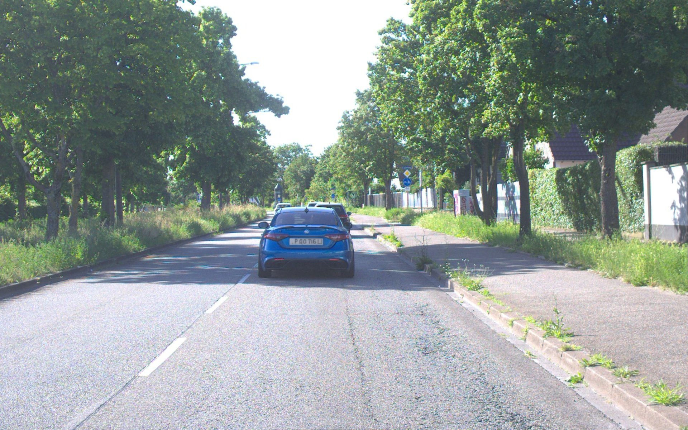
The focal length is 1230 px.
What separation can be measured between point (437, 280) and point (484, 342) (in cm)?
1104

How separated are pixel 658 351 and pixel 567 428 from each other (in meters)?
2.95

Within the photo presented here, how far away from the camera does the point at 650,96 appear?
25.4 meters

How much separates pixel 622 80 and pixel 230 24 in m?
51.9

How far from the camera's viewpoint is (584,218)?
42023mm

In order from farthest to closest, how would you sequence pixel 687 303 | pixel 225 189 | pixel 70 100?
pixel 225 189
pixel 70 100
pixel 687 303

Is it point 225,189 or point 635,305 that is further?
point 225,189

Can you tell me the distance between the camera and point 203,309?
17948 millimetres

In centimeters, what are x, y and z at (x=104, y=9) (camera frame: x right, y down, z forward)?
(-569, -477, 2937)

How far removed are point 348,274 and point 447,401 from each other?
13.1 metres

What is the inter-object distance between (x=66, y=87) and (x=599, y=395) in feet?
77.5

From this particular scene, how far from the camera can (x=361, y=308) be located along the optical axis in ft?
59.7

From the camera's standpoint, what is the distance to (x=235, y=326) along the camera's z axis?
15.5m

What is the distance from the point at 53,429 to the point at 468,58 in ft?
64.2

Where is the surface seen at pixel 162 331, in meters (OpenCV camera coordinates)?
(-2.19, 1.47, 14.98)

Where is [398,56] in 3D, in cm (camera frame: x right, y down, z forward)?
(194, -520, 4173)

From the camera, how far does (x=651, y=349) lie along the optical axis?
1154cm

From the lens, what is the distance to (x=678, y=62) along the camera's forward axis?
24.1 meters

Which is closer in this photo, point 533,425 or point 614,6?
point 533,425

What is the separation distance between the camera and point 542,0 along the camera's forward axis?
25679mm

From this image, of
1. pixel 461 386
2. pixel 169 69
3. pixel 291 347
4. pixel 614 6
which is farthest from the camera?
pixel 169 69

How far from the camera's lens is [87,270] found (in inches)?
1048

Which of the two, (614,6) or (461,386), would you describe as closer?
(461,386)
